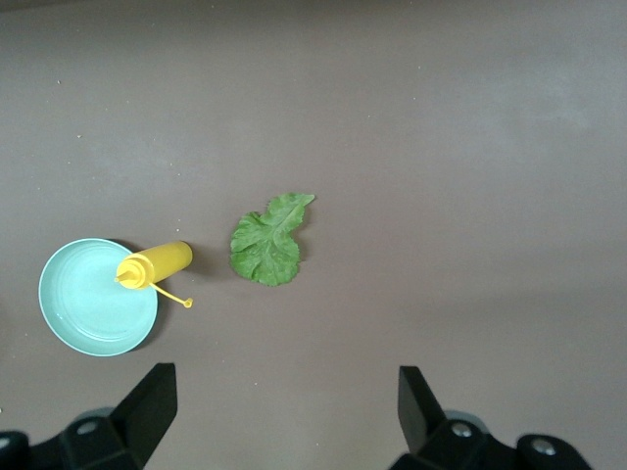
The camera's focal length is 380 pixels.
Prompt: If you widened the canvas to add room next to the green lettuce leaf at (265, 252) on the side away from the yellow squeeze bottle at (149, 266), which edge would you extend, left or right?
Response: right

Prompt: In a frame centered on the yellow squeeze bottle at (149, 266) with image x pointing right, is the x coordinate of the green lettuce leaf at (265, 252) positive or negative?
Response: positive

